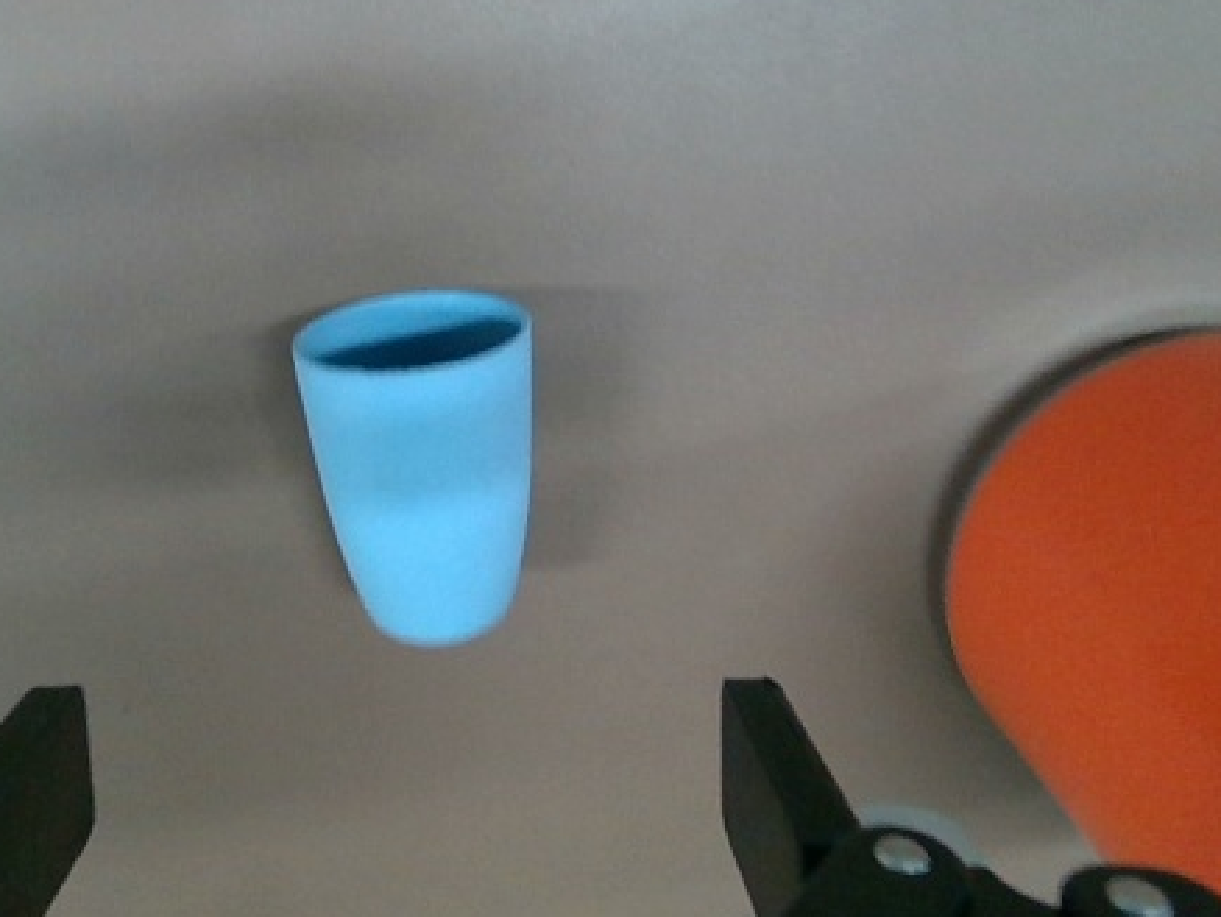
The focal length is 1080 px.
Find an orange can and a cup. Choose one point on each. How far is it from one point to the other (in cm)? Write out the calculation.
Orange can: pixel (1155, 567), depth ≈ 30.2 cm
Cup: pixel (411, 380), depth ≈ 32.7 cm
Difference across the image ≈ 21.8 cm
Depth difference = 32.7 - 30.2 = 2.5 cm
Total distance = √(difference across the image² + depth difference²) = √(21.8² + 2.5²) = 21.9 cm
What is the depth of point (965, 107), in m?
0.358
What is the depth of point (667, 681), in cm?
41.5
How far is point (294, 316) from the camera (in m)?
0.379
